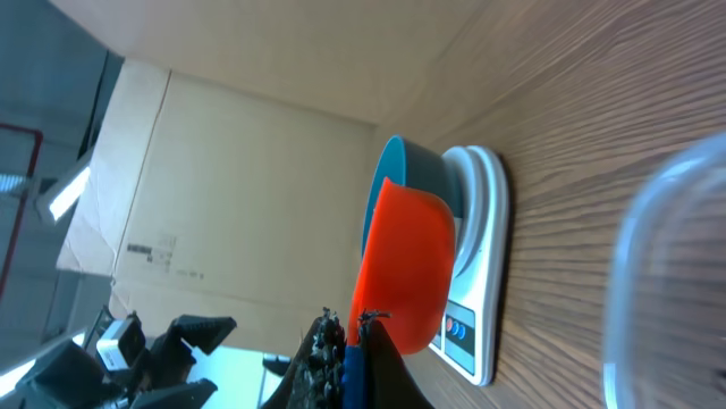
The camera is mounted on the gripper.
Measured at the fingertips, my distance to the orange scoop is 27 mm.
